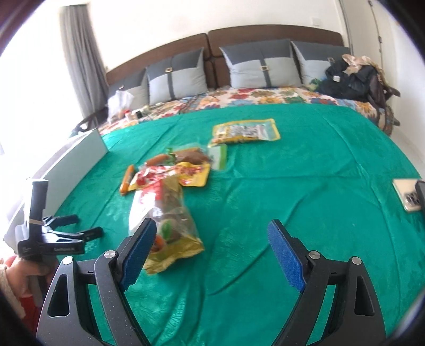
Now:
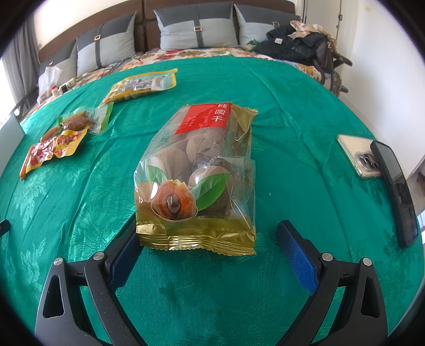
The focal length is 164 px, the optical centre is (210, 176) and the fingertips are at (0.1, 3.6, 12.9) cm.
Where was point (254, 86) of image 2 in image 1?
[333, 138]
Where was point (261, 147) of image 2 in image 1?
[346, 193]
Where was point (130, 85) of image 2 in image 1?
[239, 131]
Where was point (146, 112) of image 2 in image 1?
[260, 159]
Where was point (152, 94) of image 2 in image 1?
[259, 141]
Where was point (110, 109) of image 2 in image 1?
[225, 150]
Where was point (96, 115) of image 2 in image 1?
[210, 153]
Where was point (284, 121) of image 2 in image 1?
[358, 172]
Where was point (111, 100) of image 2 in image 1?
[222, 142]
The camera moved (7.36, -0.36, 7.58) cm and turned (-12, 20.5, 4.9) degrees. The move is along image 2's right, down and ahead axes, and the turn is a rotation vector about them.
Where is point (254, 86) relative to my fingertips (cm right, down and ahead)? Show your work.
Same point in image 1: (333, 138)
Lens distortion: too large to triangulate
Depth by eye ≈ 26.6 cm
Right of the camera ≈ 8.1 cm
Down from the camera ≈ -16.7 cm
From the fingertips = (right, down, depth) - fingertips = (8.1, -16.7, 26.6) - (0.1, 3.6, 12.9) = (8.0, -20.3, 13.7) cm
Between the fingers? no
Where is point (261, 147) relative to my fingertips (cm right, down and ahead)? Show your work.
Same point in image 1: (346, 193)
Lens distortion: too large to triangulate
Depth by eye ≈ 16.5 cm
Right of the camera ≈ 5.3 cm
Down from the camera ≈ -3.0 cm
From the fingertips = (right, down, depth) - fingertips = (5.3, -3.0, 16.5) - (0.1, 3.6, 12.9) = (5.2, -6.6, 3.6) cm
Between the fingers? no
